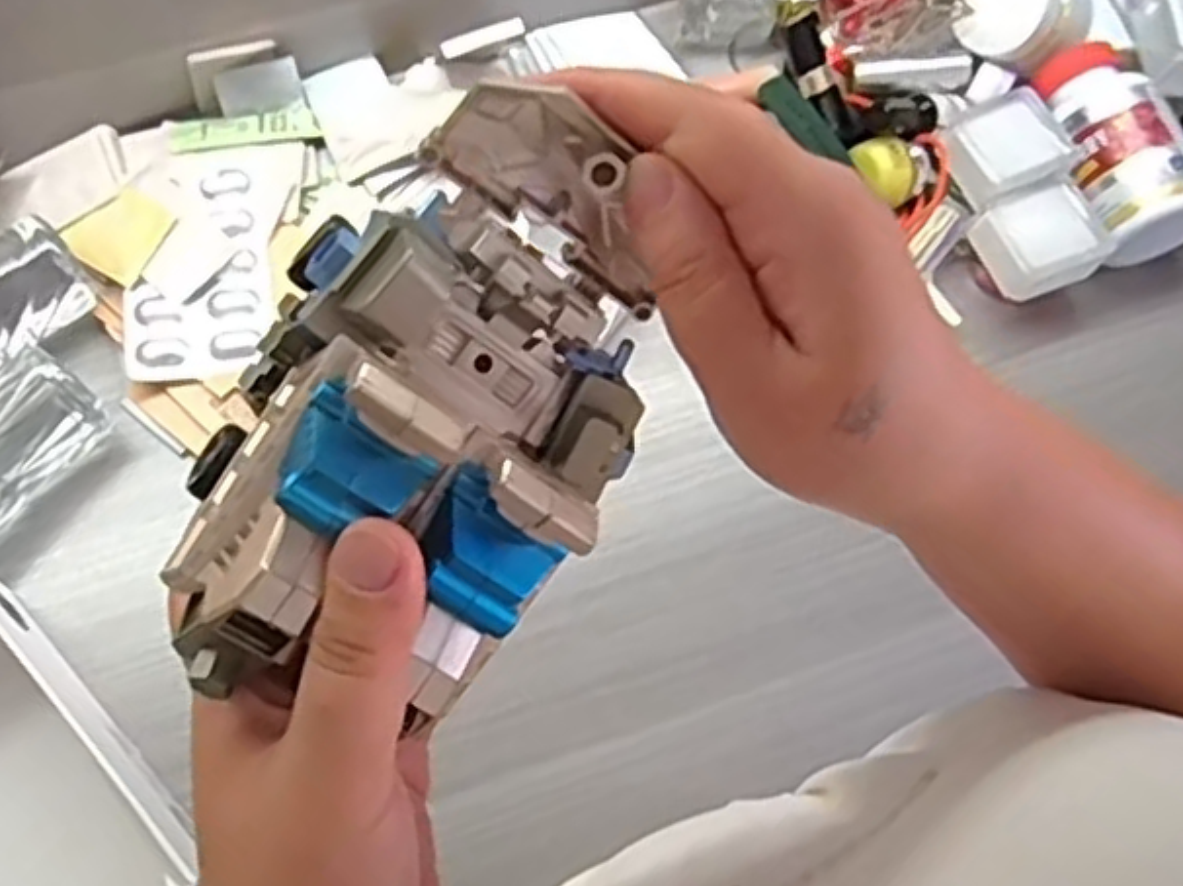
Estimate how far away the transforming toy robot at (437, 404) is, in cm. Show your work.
Opposite edges: (536, 84), (220, 700)
Actual size ≈ 15.7 cm
Size in the image = √((536 - 220)² + (700 - 84)²) = 692 px
Focal length ≈ 1120 px
Depth = focal length · actual size / size in the image = 1120 · 15.7 / 692 = 25.4 cm
